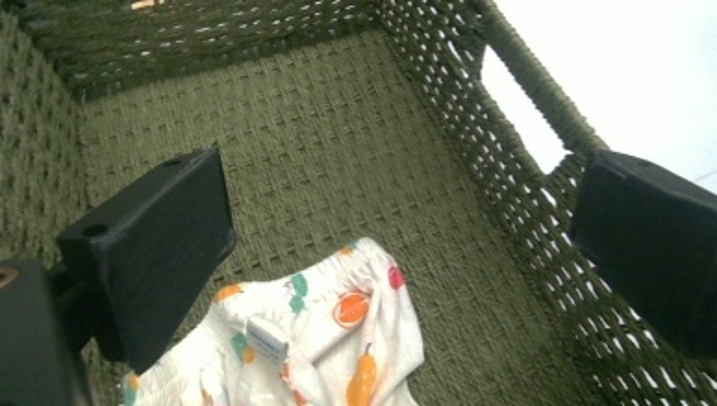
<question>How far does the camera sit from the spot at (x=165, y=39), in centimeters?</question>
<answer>30.0 centimeters.</answer>
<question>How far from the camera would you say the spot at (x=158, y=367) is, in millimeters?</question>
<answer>218 millimeters.</answer>
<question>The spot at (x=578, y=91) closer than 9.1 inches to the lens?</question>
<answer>No.</answer>
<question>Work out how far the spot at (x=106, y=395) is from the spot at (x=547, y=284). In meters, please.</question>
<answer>0.254 meters.</answer>
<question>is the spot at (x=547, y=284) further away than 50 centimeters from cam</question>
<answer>No.</answer>
